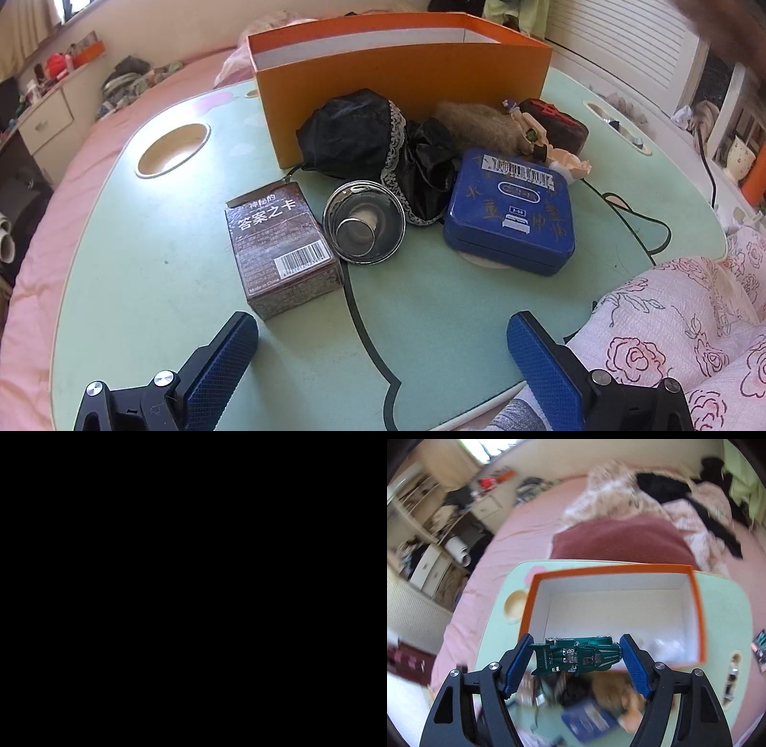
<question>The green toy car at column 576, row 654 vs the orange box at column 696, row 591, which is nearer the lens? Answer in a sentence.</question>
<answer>Between the green toy car at column 576, row 654 and the orange box at column 696, row 591, the one more in the foreground is the green toy car.</answer>
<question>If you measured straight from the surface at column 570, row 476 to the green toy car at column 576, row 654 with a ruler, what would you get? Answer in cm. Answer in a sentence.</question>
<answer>Measured in 3D, the distance from the surface at column 570, row 476 to the green toy car at column 576, row 654 is 120 cm.</answer>
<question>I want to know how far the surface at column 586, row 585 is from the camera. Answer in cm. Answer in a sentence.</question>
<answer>The camera's distance to the surface at column 586, row 585 comes out to 24 cm.</answer>
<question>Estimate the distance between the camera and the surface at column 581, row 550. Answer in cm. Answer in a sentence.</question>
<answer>The camera is separated from the surface at column 581, row 550 by 30 cm.</answer>
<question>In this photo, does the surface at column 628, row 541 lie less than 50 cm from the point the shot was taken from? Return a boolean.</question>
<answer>True</answer>
